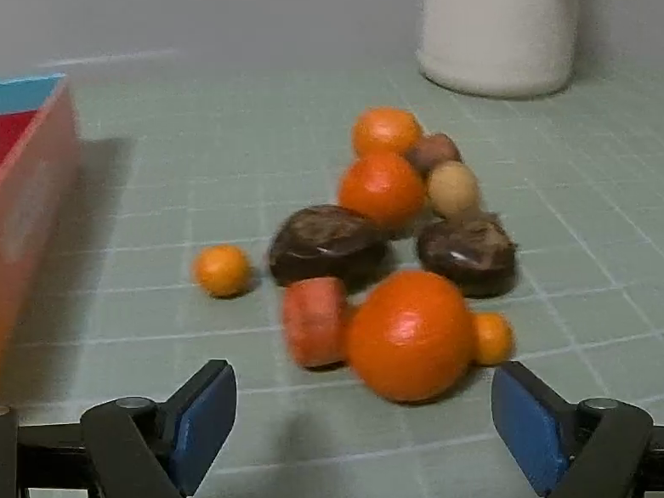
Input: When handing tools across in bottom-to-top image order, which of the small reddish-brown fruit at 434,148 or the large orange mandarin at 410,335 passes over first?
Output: the large orange mandarin
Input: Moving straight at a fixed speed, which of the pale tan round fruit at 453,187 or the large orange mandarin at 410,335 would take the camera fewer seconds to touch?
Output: the large orange mandarin
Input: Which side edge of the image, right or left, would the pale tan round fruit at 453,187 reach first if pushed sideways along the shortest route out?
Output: right
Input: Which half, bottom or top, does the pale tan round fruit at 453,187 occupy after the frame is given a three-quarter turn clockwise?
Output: top
